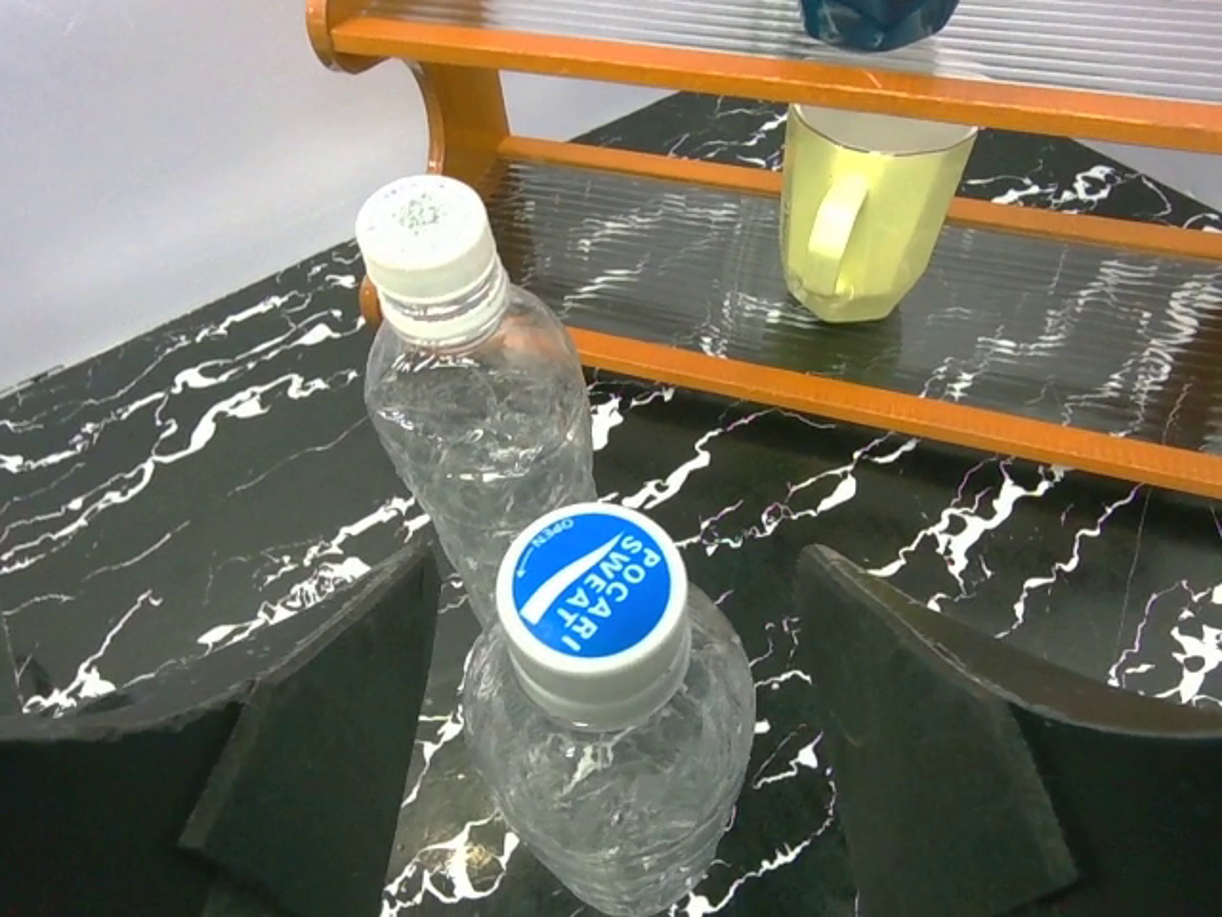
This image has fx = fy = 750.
**Question:** Taking the bottle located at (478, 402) as the reference, is the white cap located at (592, 583) farther or closer from the camera's point of view?
Options: farther | closer
**Answer:** closer

**Question:** Is the width of the white cap located at (592, 583) too great for fingers that open to 0.67 in?
Options: Yes | No
**Answer:** Yes

**Question:** Down or up in the picture: which way must the white cap located at (592, 583) go to end up at the bottle?
Options: down | up
**Answer:** up

